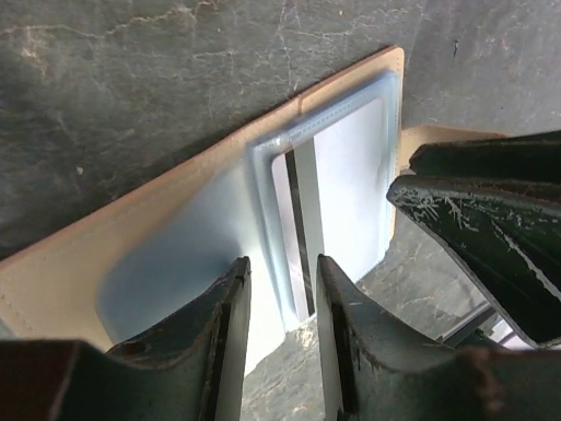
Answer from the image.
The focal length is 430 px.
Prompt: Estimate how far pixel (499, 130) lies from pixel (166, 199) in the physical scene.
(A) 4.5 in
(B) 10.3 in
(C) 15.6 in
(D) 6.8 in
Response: (B)

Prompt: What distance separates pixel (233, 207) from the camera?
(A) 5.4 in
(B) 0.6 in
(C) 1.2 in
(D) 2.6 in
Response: (A)

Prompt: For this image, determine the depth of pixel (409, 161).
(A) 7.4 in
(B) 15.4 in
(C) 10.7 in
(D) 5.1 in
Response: (A)

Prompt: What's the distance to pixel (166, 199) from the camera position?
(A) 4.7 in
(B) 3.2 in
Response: (A)

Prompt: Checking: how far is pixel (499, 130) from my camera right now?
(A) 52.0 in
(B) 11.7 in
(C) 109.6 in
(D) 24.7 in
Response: (B)

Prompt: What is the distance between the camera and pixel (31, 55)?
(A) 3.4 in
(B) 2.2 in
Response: (A)

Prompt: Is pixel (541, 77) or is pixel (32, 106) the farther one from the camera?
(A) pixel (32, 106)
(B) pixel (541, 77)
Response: (B)

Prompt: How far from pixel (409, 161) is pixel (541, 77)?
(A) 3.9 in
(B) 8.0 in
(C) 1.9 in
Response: (B)

